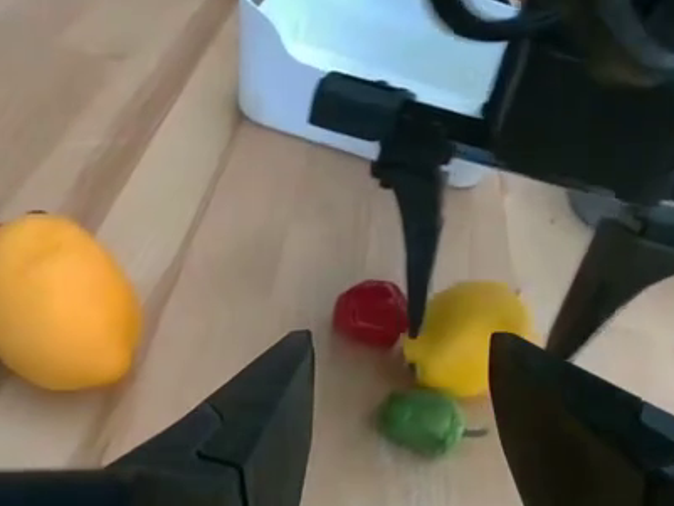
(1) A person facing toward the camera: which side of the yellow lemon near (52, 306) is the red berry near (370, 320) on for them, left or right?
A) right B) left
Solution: B)
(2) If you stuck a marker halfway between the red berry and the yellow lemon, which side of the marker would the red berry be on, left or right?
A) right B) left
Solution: A)
